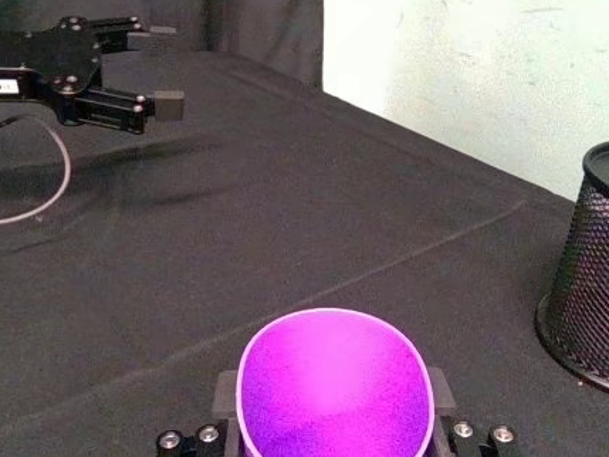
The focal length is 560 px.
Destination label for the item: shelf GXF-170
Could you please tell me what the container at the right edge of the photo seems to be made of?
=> It seems to be made of black metal mesh.
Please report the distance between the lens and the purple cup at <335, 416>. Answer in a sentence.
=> The distance between the lens and the purple cup at <335, 416> is 7.0 inches.
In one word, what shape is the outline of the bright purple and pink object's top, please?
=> Round
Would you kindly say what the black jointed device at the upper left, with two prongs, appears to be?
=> A robot gripper
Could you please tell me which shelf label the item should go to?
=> The item should go to shelf GXF-170.
